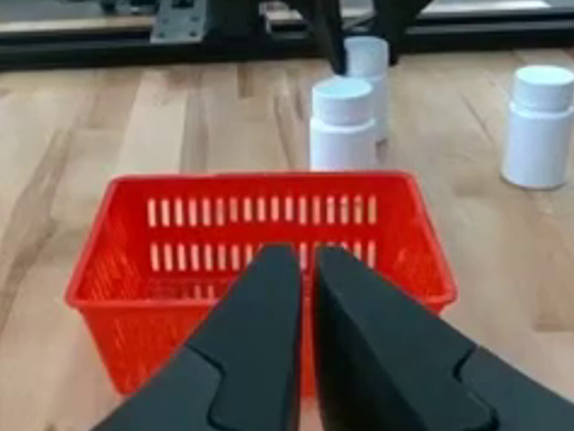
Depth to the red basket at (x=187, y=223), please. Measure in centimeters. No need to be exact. Roughly 40 cm.
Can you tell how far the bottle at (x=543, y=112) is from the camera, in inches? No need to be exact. The depth is 19 in.
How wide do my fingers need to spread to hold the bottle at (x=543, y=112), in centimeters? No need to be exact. I'd put it at 4 cm.
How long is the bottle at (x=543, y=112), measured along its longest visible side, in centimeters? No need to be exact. Somewhere around 8 cm.
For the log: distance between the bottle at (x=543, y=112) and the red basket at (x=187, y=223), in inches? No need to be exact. roughly 9 in
